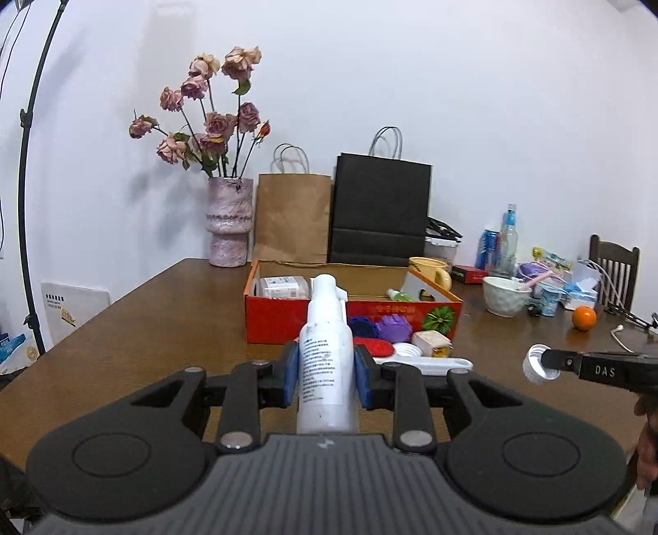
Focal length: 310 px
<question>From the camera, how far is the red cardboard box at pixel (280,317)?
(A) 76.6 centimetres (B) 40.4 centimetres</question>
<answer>(B) 40.4 centimetres</answer>
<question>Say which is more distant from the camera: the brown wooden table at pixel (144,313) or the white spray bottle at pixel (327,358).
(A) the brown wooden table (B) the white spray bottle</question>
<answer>(A) the brown wooden table</answer>
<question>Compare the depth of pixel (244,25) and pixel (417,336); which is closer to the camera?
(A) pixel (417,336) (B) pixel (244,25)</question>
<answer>(A) pixel (417,336)</answer>
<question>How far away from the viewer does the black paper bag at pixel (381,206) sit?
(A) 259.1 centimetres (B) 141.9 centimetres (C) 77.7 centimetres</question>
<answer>(C) 77.7 centimetres</answer>
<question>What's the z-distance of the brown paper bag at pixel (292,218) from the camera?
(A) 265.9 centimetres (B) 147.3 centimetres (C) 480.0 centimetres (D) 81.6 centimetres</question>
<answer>(D) 81.6 centimetres</answer>
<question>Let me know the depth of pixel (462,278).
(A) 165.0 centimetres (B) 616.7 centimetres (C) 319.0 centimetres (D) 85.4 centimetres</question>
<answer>(D) 85.4 centimetres</answer>
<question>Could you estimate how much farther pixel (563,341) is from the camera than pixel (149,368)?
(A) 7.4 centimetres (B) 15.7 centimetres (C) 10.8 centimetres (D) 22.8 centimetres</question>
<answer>(B) 15.7 centimetres</answer>
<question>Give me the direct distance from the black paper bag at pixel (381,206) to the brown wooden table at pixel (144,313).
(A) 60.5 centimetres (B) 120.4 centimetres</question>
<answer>(A) 60.5 centimetres</answer>
